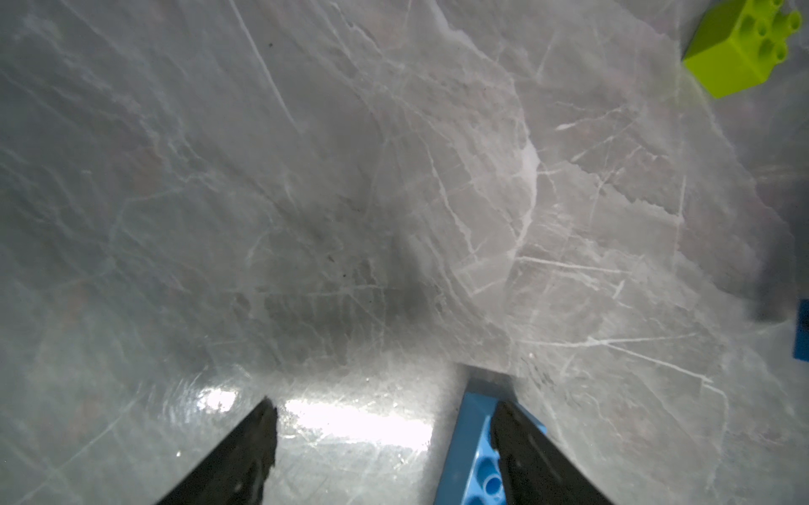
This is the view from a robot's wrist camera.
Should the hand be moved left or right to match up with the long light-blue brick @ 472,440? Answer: right
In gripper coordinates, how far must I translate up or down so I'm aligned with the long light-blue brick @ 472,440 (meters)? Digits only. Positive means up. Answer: -0.034
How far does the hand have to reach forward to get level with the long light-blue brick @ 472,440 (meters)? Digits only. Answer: 0.012
